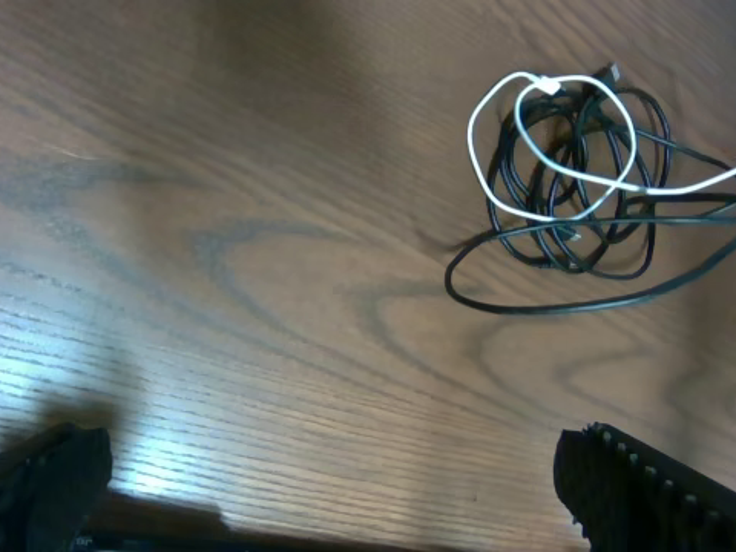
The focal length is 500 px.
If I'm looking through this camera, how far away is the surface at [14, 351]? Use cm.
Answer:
24.7
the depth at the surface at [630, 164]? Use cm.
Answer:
41.9
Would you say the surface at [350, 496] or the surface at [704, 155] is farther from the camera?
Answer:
surface at [704, 155]
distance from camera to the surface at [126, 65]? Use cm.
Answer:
26.0
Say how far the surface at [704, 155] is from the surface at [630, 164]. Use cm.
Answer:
11.1
